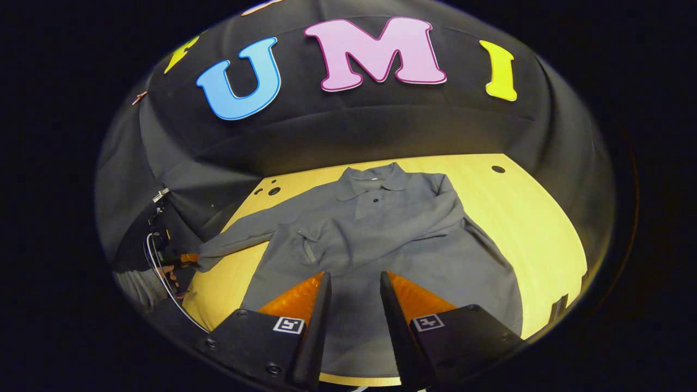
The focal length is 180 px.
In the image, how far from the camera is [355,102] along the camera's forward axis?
43.0cm

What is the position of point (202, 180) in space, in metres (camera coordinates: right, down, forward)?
(-0.687, -0.105, 0.592)

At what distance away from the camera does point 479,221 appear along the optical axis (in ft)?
1.05

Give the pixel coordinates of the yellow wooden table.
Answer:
[523, 218]

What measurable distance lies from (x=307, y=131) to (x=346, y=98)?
0.18 metres

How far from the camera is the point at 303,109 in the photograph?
44.8cm

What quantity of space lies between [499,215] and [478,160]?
0.33m

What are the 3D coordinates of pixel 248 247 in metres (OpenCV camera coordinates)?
(-0.292, 0.155, 0.422)

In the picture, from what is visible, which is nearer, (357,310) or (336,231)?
(357,310)

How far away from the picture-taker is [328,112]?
0.46m

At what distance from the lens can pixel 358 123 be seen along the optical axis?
49.7 cm

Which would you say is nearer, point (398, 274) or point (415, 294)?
point (415, 294)

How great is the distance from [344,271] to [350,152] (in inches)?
18.20

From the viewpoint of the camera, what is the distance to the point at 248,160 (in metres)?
0.61

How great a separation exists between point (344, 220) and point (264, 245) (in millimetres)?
233

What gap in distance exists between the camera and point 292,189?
622 millimetres

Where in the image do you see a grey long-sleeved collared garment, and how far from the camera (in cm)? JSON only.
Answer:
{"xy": [392, 239], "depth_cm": 31.1}

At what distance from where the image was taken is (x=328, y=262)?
1.031 ft

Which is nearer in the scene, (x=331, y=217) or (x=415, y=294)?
(x=415, y=294)
